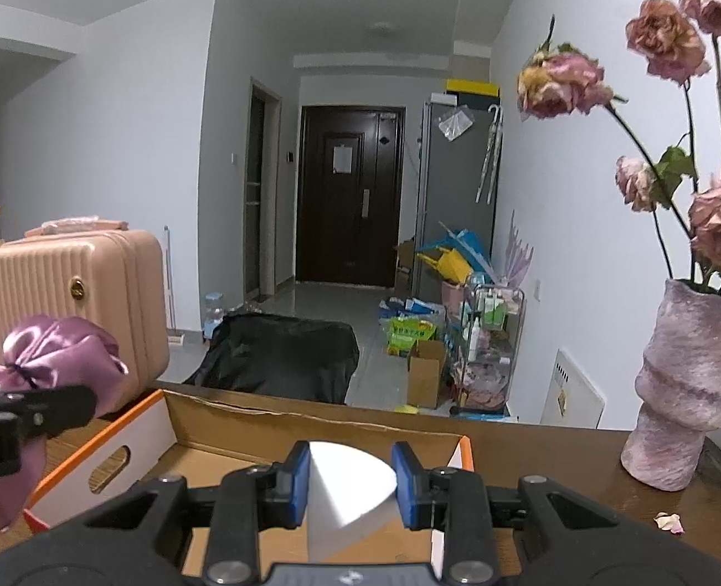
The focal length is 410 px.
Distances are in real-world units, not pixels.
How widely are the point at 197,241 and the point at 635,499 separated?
2773mm

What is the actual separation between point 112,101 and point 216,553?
339.0 cm

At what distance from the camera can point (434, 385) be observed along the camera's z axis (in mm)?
2051

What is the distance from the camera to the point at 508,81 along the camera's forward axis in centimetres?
241.2

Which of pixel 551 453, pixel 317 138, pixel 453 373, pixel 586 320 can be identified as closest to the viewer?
pixel 551 453

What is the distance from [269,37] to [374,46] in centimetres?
110.8

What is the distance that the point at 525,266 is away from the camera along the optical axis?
1.936m

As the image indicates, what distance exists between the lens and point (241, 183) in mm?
3284

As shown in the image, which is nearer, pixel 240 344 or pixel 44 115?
pixel 240 344

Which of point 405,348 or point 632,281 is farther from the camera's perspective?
point 405,348

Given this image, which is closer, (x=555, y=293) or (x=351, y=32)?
(x=555, y=293)

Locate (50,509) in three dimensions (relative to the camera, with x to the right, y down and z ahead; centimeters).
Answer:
(-25.1, 16.2, 22.6)

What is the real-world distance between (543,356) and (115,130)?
3101 mm

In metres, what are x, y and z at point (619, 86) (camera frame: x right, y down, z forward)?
(0.743, -0.637, 0.918)

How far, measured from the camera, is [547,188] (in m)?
1.645

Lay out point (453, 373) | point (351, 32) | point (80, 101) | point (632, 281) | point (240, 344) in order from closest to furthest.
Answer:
point (632, 281)
point (240, 344)
point (453, 373)
point (80, 101)
point (351, 32)

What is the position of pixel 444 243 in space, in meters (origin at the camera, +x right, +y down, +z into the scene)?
(0.552, -0.332, 2.692)

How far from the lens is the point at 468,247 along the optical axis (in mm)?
2309

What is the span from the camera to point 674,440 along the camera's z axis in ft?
1.143

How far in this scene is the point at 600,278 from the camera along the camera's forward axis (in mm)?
1090

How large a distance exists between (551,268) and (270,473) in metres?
1.666

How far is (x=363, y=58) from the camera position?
13.156 feet

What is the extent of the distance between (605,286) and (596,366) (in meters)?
0.236
